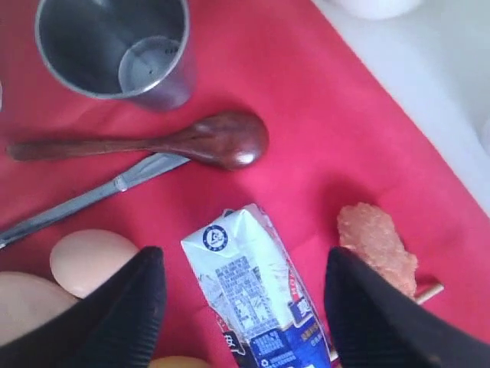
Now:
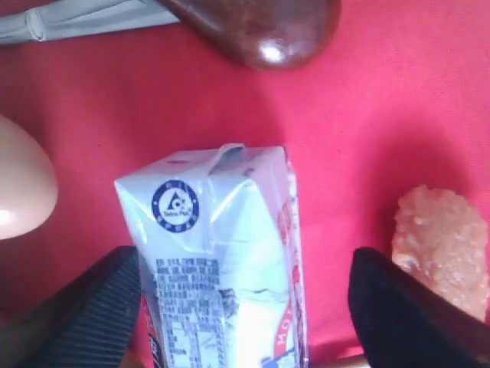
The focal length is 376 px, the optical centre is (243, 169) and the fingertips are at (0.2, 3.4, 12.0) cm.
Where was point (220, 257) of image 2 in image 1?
[245, 253]
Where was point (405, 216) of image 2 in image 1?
[340, 224]
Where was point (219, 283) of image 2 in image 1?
[249, 266]
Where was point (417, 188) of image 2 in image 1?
[344, 206]
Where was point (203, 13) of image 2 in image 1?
[200, 152]
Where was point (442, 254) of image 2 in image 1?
[364, 237]
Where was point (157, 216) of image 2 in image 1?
[208, 246]
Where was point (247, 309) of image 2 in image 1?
[268, 275]
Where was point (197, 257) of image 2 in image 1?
[234, 259]
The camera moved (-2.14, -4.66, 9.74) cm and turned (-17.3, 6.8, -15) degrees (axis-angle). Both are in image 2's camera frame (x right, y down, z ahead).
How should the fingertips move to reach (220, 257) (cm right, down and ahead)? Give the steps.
Match in image 1: (245, 253)
Lens distortion: small
Without the rotation = (245, 253) rotated by (17.3, -6.8, 15) degrees = (194, 131)
Shift in y = 131 - 257 = -126 px
Pixels from centre = 131 - 169 = -38 px
Depth = (focal length · move down - pixels from centre · move ahead) / shift = (376 · (-4.66) - (-38) · 9.74) / (-126) = (-1752.16 - (-370.12)) / (-126) = -1382.04 / (-126) = 11.0 cm
Right of the camera = (x - centre x) · depth / focal length = (220 - 243) · 11.0 / 376 = -0.7 cm
Down from the camera = (y - centre y) · depth / focal length = (257 - 169) · 11.0 / 376 = 2.6 cm
Offset = (right, down, depth) - fingertips = (-0.7, 2.6, 11.0) - (0.2, 3.4, 12.0) = (-0.9, -0.8, -1.0) cm
Would closing now pinch that exact spot? maybe
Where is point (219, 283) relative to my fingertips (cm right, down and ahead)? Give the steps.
Match in image 1: (249, 266)
Lens distortion: small
Without the rotation = (249, 266) rotated by (17.3, -6.8, 15) degrees = (195, 144)
Shift in y = 144 - 283 = -139 px
Pixels from centre = 144 - 169 = -25 px
Depth = (focal length · move down - pixels from centre · move ahead) / shift = (376 · (-4.66) - (-25) · 9.74) / (-139) = (-1752.16 - (-243.5)) / (-139) = -1508.66 / (-139) = 10.9 cm
Right of the camera = (x - centre x) · depth / focal length = (219 - 243) · 10.9 / 376 = -0.7 cm
Down from the camera = (y - centre y) · depth / focal length = (283 - 169) · 10.9 / 376 = 3.3 cm
Offset = (right, down, depth) - fingertips = (-0.7, 3.3, 10.9) - (0.2, 3.4, 12.0) = (-0.9, -0.1, -1.1) cm
Would closing now pinch that exact spot? yes
